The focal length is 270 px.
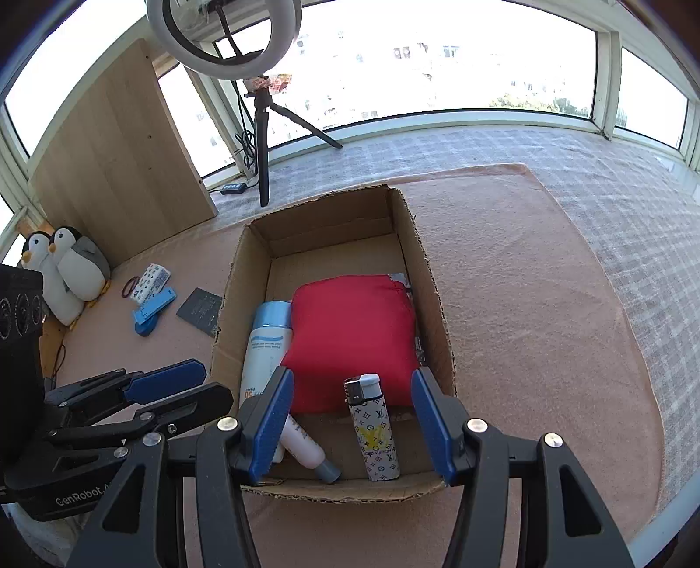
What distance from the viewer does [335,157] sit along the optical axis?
448 millimetres

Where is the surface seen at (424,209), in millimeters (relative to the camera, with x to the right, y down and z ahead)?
(91, -116, 314)

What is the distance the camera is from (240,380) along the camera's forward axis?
216mm

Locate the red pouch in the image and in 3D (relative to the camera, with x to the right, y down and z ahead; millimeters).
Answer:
(350, 340), at (-1, 26, 187)

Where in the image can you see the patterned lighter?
(372,430)

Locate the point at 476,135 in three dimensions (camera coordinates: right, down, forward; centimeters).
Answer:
(24.0, -32.1, 40.4)

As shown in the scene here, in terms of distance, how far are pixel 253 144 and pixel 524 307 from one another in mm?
498

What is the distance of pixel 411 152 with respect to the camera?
1.329 ft

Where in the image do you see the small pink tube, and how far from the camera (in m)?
(306, 449), 0.166 m

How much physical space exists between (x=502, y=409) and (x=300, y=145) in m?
0.56

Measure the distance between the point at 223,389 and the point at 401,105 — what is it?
0.58 metres

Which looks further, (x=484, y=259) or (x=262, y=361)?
(x=484, y=259)

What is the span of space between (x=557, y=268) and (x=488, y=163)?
0.22 meters

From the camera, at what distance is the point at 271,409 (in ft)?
0.29

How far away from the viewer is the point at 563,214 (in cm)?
26.1

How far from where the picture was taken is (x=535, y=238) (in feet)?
0.83

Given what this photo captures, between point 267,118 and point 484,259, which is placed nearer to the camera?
point 484,259

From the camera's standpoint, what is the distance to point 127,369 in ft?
0.98

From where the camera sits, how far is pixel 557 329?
0.648ft

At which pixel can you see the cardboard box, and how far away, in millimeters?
[427,279], 193 millimeters

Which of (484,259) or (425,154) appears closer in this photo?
(484,259)
